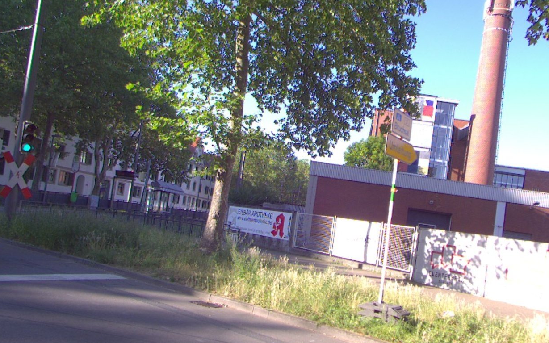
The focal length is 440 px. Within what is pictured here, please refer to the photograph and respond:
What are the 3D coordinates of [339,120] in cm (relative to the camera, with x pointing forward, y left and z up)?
(1723, -255, 191)

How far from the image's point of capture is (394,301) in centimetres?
833

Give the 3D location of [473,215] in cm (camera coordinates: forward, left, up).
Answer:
(2447, -1161, -239)

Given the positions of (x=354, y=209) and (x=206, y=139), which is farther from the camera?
(x=354, y=209)

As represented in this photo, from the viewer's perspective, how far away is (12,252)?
10.5 meters

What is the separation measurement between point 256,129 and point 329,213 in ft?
46.7

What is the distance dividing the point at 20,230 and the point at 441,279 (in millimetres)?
11936

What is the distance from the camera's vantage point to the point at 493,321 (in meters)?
7.54

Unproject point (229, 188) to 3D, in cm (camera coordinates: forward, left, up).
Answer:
(1264, 124, -48)

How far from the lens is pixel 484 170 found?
48.5 metres

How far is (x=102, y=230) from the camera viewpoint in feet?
35.6

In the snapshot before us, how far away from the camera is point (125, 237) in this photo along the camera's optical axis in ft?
35.6

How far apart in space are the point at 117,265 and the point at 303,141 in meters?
8.81

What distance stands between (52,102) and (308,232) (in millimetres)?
16167

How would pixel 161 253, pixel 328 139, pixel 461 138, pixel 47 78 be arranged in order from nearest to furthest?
pixel 161 253
pixel 328 139
pixel 47 78
pixel 461 138

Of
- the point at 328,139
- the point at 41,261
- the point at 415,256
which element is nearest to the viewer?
the point at 41,261

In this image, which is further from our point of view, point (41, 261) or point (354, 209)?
point (354, 209)

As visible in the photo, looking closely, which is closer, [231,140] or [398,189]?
[231,140]

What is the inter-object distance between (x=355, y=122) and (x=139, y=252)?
936 cm

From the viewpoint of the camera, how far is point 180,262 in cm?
1027

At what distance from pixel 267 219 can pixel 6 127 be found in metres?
39.6

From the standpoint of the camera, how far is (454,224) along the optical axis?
24613 mm

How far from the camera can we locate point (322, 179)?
86.0 ft
